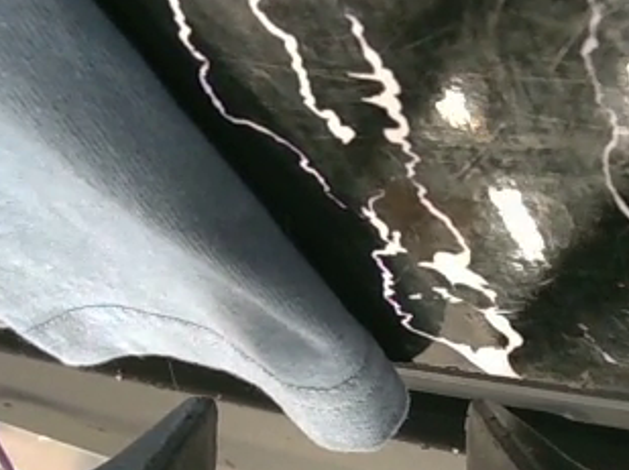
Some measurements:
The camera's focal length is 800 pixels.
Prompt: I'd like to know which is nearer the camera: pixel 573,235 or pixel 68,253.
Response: Pixel 573,235 is closer to the camera.

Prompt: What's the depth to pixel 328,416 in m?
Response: 0.149 m, roughly.

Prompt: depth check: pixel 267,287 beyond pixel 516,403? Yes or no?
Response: no

